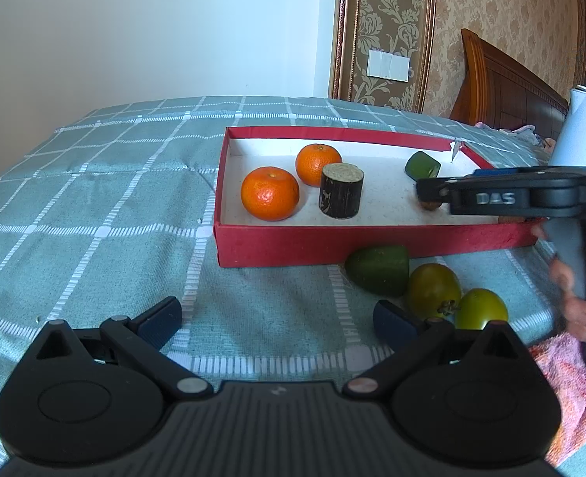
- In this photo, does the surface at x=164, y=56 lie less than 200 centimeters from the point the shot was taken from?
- yes
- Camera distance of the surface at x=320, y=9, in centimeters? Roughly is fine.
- 69 centimeters
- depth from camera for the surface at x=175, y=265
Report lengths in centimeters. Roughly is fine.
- 18 centimeters
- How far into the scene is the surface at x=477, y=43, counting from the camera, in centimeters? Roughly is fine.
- 83 centimeters
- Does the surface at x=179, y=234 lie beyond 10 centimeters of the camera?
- yes
